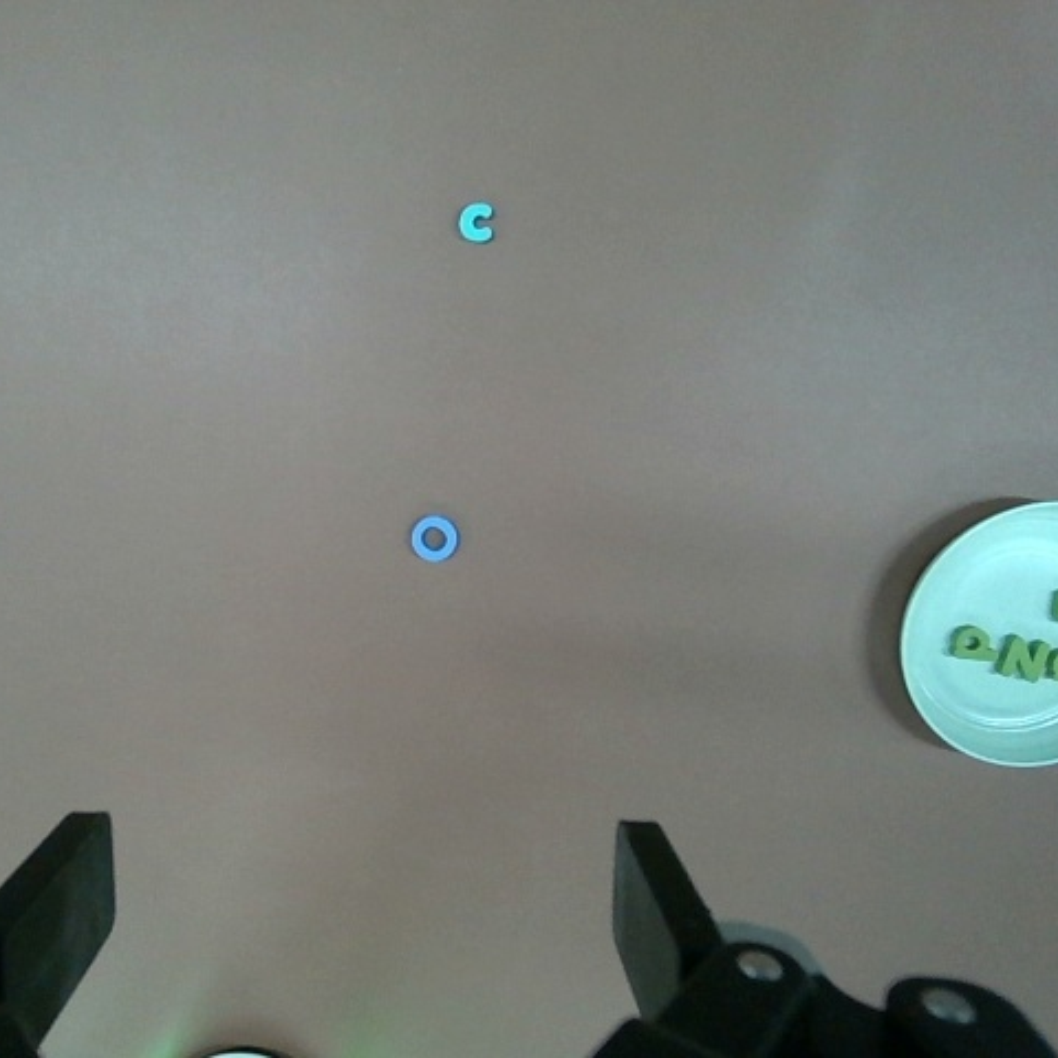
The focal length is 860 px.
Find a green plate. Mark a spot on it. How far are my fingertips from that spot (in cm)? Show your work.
Where the fingertips would meet: at (365, 861), depth ≈ 16.4 cm
Green plate: at (1012, 611), depth ≈ 62.5 cm
Ahead = object depth - fingertip depth = 62.5 - 16.4 = 46.1 cm
Right of the fingertips ≈ 44.9 cm
Down from the fingertips ≈ -0.8 cm
Distance = √(ahead² + right² + down²) = √(46.1² + 44.9² + (-0.8)²) = 64.4 cm
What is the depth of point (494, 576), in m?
0.63
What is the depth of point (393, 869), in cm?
67.0
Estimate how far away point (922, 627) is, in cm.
62.7
